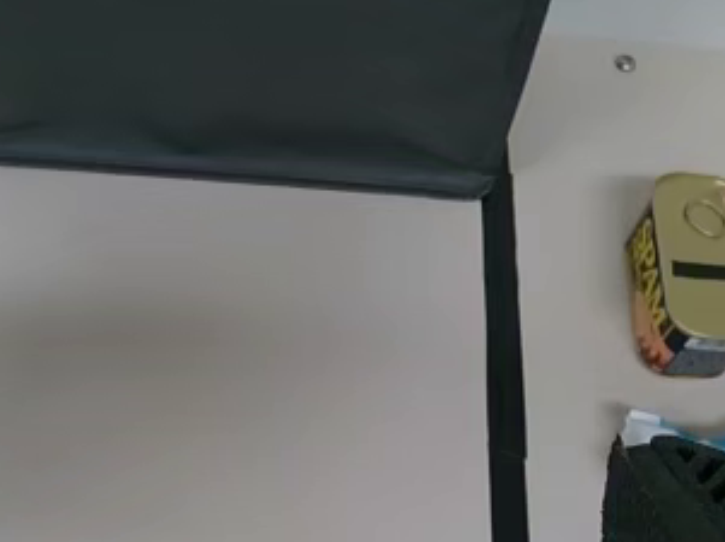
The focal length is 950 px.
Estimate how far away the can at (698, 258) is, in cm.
50.3
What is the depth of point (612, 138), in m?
0.56
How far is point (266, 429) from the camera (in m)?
0.47
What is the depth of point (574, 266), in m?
0.52
